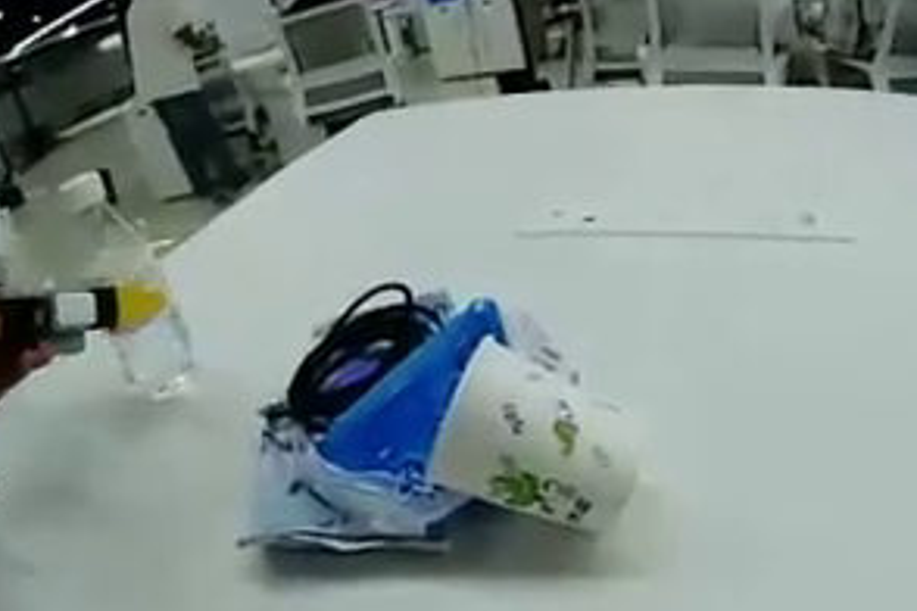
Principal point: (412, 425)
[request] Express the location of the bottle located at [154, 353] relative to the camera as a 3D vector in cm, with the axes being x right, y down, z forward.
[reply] (-19.3, -3.8, 45.2)
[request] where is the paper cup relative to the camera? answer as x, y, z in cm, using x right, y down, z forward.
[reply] (4.2, 1.6, 25.5)
